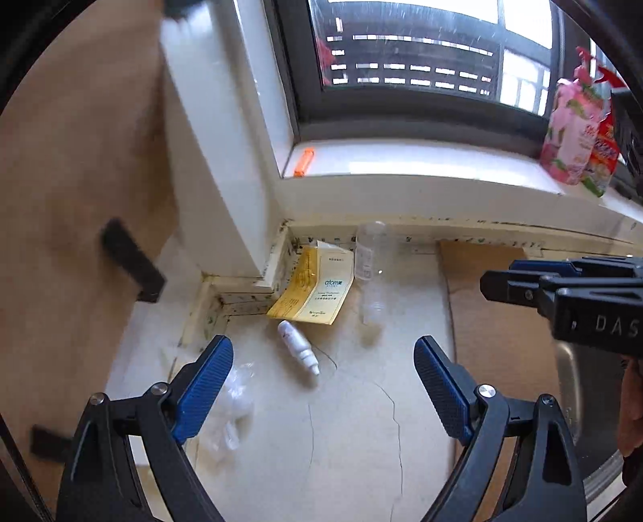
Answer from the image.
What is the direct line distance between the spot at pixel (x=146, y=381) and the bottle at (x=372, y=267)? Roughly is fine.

About 12 in

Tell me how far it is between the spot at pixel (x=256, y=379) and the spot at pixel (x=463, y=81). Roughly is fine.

About 21 in

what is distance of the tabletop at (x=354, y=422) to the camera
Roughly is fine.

About 9 in

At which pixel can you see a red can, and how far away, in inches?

I can't spot any red can.

